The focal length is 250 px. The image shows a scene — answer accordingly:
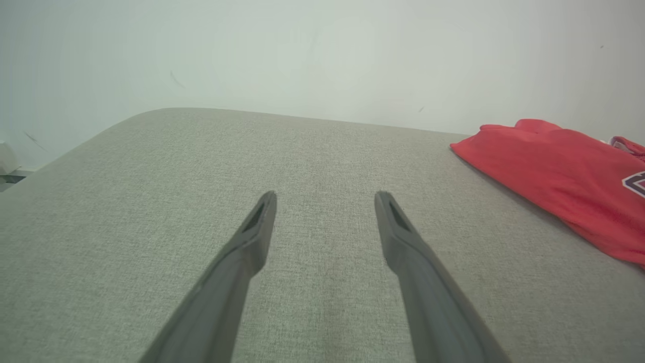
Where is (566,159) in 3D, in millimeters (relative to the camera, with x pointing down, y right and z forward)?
(-35, 254, 240)

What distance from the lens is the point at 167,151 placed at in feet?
1.007

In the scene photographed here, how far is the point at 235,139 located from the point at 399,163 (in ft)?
0.751

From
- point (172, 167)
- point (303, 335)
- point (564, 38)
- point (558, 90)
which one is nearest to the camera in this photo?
point (303, 335)

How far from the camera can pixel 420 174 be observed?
302mm

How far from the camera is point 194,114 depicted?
1.399 feet

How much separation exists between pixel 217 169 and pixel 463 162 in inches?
12.95

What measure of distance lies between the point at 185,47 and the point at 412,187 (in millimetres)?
564

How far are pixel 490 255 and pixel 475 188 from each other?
10.4 centimetres

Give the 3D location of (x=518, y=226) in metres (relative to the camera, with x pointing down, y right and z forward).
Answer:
(0.035, 0.205, 0.245)

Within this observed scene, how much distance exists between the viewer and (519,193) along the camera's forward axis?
0.903 ft

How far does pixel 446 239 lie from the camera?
0.225 m

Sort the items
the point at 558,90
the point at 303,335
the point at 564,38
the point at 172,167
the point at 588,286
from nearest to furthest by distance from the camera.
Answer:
the point at 303,335 < the point at 588,286 < the point at 172,167 < the point at 564,38 < the point at 558,90

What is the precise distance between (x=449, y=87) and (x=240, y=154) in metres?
0.521

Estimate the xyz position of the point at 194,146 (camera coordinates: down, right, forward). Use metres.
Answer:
(-0.062, -0.170, 0.320)

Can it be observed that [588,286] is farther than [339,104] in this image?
No

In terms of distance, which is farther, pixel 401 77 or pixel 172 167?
pixel 401 77

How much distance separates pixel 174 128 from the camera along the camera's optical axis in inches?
14.31

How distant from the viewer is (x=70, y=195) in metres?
0.235

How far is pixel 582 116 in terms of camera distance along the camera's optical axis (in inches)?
23.52

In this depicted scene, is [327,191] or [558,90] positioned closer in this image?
[327,191]

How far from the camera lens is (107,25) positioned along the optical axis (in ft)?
1.609

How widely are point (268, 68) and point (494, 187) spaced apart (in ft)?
1.635
